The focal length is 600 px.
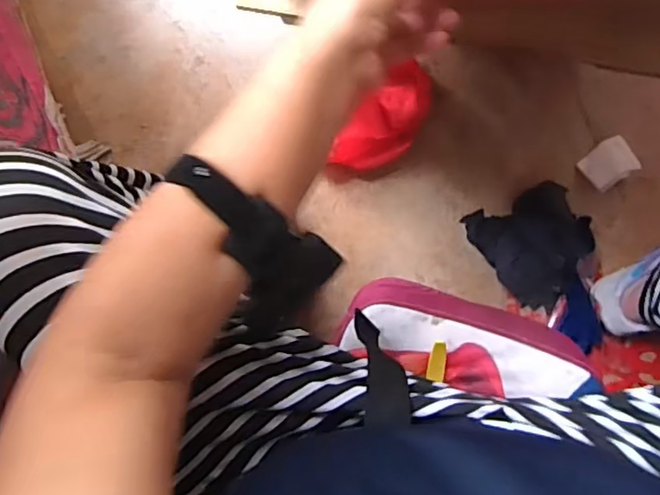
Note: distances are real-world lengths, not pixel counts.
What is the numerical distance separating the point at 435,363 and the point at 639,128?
0.476 metres

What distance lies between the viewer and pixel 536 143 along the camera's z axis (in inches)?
32.03

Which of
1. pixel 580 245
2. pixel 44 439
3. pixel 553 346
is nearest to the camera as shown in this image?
pixel 44 439

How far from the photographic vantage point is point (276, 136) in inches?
12.42

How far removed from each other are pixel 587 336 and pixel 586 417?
0.387 meters

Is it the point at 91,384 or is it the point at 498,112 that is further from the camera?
the point at 498,112

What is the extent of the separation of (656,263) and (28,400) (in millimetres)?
703

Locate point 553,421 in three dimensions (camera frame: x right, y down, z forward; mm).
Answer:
(158, 123, 416)

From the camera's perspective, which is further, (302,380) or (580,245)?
(580,245)

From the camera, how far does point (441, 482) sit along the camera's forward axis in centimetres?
27.7

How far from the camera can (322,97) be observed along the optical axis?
1.078 ft

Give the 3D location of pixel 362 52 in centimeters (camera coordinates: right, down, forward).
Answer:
(1.8, -10.9, 33.6)

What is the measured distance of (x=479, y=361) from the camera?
1.737ft

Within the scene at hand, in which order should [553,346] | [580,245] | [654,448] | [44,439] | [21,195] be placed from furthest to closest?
1. [580,245]
2. [553,346]
3. [654,448]
4. [21,195]
5. [44,439]

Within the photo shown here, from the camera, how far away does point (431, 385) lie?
1.455 ft

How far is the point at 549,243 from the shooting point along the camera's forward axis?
755mm

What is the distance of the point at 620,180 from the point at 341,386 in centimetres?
56.6

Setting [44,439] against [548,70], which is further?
[548,70]

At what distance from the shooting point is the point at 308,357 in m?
0.405

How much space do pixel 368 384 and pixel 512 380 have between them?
18.2 cm

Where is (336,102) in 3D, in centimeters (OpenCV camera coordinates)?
(0.4, -8.1, 33.5)

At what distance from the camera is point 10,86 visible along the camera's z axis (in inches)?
24.66

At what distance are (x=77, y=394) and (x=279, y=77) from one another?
0.185 meters
